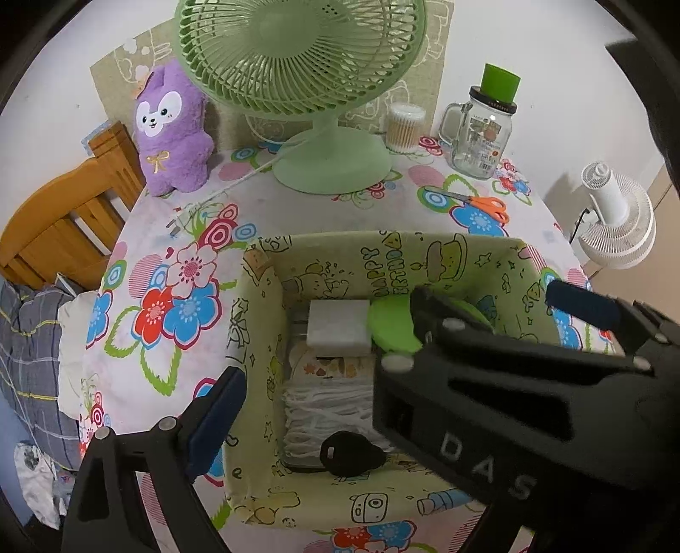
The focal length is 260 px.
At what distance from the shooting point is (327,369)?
0.641 feet

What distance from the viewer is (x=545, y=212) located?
12.55 inches

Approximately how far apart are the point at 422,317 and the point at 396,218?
0.748 ft

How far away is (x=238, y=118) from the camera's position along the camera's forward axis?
337 millimetres

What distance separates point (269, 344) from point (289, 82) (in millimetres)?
207

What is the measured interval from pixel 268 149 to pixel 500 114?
1.189 feet

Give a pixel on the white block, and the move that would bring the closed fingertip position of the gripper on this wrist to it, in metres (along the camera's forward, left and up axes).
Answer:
(338, 326), offset (0.055, 0.003, 0.015)

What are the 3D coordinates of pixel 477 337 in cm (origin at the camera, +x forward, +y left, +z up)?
(6.2, -3.6, -1.1)

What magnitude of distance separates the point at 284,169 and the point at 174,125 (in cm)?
18.1

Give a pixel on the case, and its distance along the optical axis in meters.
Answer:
[391,326], 0.180 meters

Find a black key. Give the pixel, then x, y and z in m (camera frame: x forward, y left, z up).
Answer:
[351, 453], at (0.135, -0.005, -0.092)

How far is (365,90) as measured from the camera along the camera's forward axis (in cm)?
18.0

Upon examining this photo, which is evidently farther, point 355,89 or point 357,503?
point 355,89

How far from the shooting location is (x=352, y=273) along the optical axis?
17.7 centimetres

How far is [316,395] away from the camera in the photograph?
0.169m

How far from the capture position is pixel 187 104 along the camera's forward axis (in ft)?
0.770

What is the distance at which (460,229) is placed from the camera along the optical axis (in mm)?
288

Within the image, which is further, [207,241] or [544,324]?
[207,241]

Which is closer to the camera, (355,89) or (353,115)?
(355,89)

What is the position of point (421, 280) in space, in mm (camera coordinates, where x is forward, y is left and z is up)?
(187, -58, 12)
